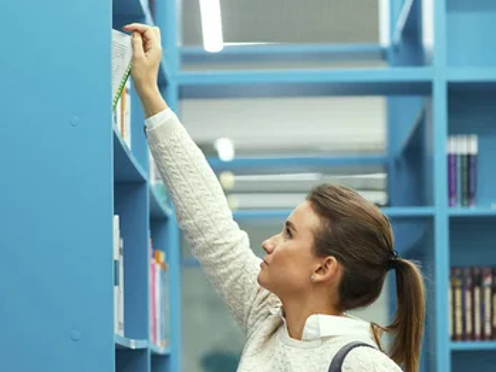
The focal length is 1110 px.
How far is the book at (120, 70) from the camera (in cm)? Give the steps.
Edge pixels: (115, 29), (114, 111)
True size ≈ 15.4 cm
Size in the image = √((115 - 114)² + (111 - 29)²) = 82 px
Distance = focal length × true size / size in the image = 1110 × 15.4 / 82 = 208.5 cm
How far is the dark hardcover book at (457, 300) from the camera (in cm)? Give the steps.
Edge pixels: (456, 268), (457, 341)
True size ≈ 28.6 cm
Size in the image = √((457 - 456)² + (341 - 268)²) = 73 px
Distance = focal length × true size / size in the image = 1110 × 28.6 / 73 = 434.9 cm
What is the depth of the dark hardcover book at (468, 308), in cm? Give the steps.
Edge pixels: (468, 267), (468, 340)
True size ≈ 29.0 cm
Size in the image = 340 - 267 = 73 px
Distance = focal length × true size / size in the image = 1110 × 29.0 / 73 = 441.0 cm
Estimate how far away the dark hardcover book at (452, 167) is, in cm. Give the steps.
Edge pixels: (452, 136), (452, 207)
True size ≈ 28.2 cm
Size in the image = 207 - 136 = 71 px
Distance = focal length × true size / size in the image = 1110 × 28.2 / 71 = 440.9 cm
